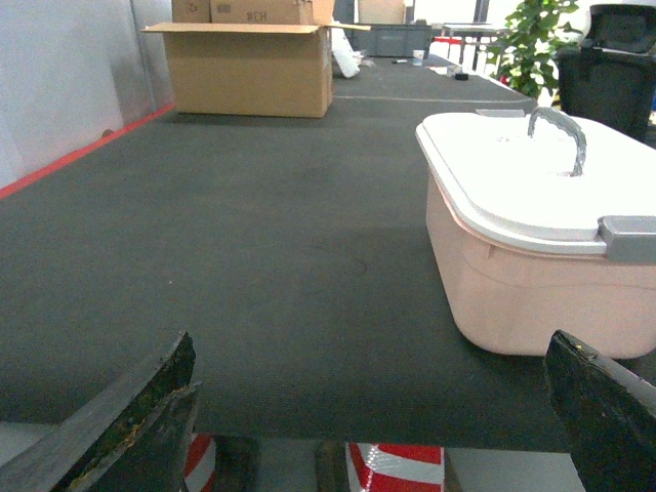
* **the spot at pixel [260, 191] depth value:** 0.75 m
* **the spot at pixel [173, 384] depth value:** 0.09 m
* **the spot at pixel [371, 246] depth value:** 0.58 m
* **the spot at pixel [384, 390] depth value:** 0.38 m
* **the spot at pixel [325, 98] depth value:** 1.24 m
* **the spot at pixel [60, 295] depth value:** 0.48 m
